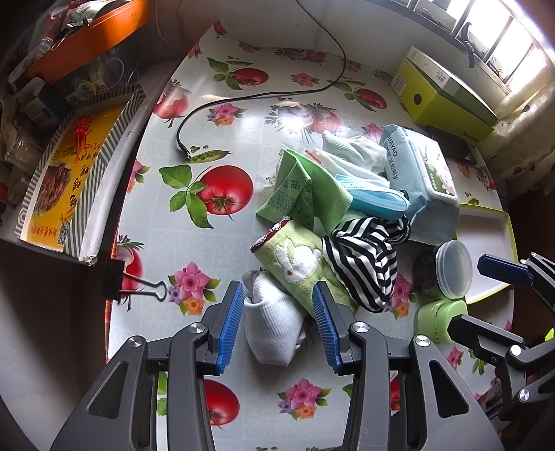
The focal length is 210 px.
i need the depth for the spot at column 143, row 277
(A) 20.9 centimetres
(B) 11.1 centimetres
(C) 39.4 centimetres
(D) 74.2 centimetres
=> A
what's the real distance the spot at column 143, row 277 to the spot at column 392, row 333
(A) 30.5 centimetres
(B) 15.8 centimetres
=> A
Estimate the real-world distance between the spot at column 321, row 272 and the spot at column 185, row 193.
(A) 18.2 centimetres
(B) 9.6 centimetres
(C) 5.1 centimetres
(D) 2.7 centimetres
=> A
delta depth the spot at column 321, row 272 vs the spot at column 335, row 355?
(A) 12.0 centimetres
(B) 3.7 centimetres
(C) 21.6 centimetres
(D) 6.6 centimetres
=> A
Give me the depth of the spot at column 185, row 193.
(A) 6.3 centimetres
(B) 24.3 centimetres
(C) 12.4 centimetres
=> B
Which is the more distant of the spot at column 141, row 132 and the spot at column 267, row 393?
(A) the spot at column 267, row 393
(B) the spot at column 141, row 132
=> B
